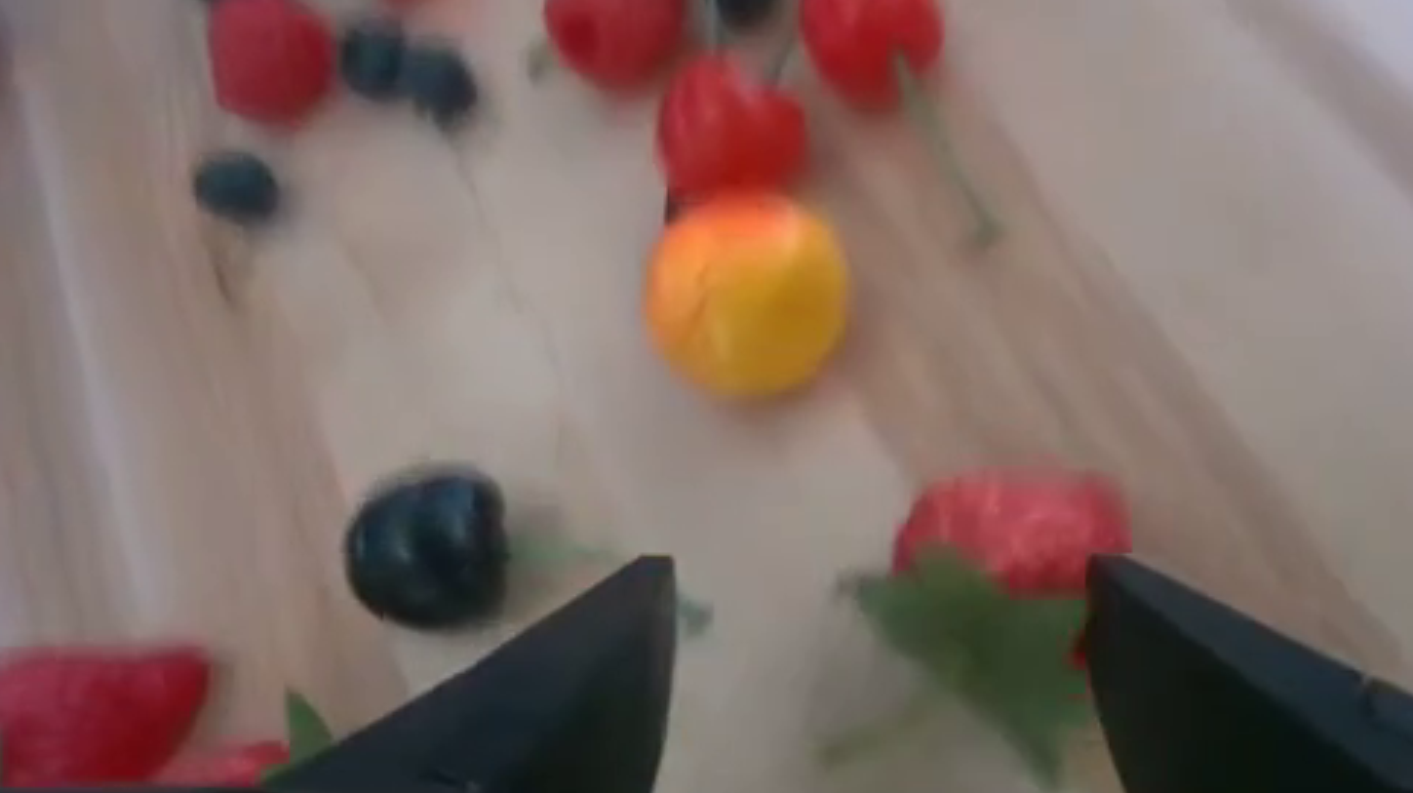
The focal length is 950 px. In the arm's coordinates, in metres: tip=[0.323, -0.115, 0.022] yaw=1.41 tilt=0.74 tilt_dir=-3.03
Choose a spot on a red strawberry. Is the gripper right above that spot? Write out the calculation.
Red strawberry: pixel (86, 712)
Where the gripper would land: (898, 600)
Error right in the image ≈ -0.126 m
Error up in the image ≈ -0.010 m
Image right, in the arm's axes = (cos(yaw), sin(yaw)) = (cos(1.41), sin(1.41)) = (0.160, 0.987)
Image up, in the arm's axes = (-sin(yaw), cos(yaw)) = (-0.987, 0.160)
Move = error right · image right + error up · image up = -0.126 · (0.160, 0.987) + (-0.010) · (-0.987, 0.160) = (-0.010, -0.126) m
New position = tip + move = (0.323, -0.115) + (-0.010, -0.126) = (0.313, -0.241) m
Length of the move = √((-0.010)² + (-0.126)²) = 0.126 m
Lined up (within 0.02 m)? 0.126 ≥ 0.02, so no
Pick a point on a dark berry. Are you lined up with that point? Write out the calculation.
Dark berry: pixel (425, 542)
Where the gripper would land: (898, 600)
Error right in the image ≈ -0.070 m
Error up in the image ≈ 0.013 m
Image right, in the arm's axes = (cos(yaw), sin(yaw)) = (cos(1.41), sin(1.41)) = (0.160, 0.987)
Image up, in the arm's axes = (-sin(yaw), cos(yaw)) = (-0.987, 0.160)
Move = error right · image right + error up · image up = -0.070 · (0.160, 0.987) + 0.013 · (-0.987, 0.160) = (-0.024, -0.067) m
New position = tip + move = (0.323, -0.115) + (-0.024, -0.067) = (0.299, -0.182) m
Length of the move = √((-0.024)² + (-0.067)²) = 0.071 m
Lined up (within 0.02 m)? 0.071 ≥ 0.02, so no
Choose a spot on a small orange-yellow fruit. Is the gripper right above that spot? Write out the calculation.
Small orange-yellow fruit: pixel (750, 276)
Where the gripper would land: (898, 600)
Error right in the image ≈ -0.020 m
Error up in the image ≈ 0.047 m
Image right, in the arm's axes = (cos(yaw), sin(yaw)) = (cos(1.41), sin(1.41)) = (0.160, 0.987)
Image up, in the arm's axes = (-sin(yaw), cos(yaw)) = (-0.987, 0.160)
Move = error right · image right + error up · image up = -0.020 · (0.160, 0.987) + 0.047 · (-0.987, 0.160) = (-0.050, -0.012) m
New position = tip + move = (0.323, -0.115) + (-0.050, -0.012) = (0.273, -0.127) m
Length of the move = √((-0.050)² + (-0.012)²) = 0.051 m
Lined up (within 0.02 m)? 0.051 ≥ 0.02, so no
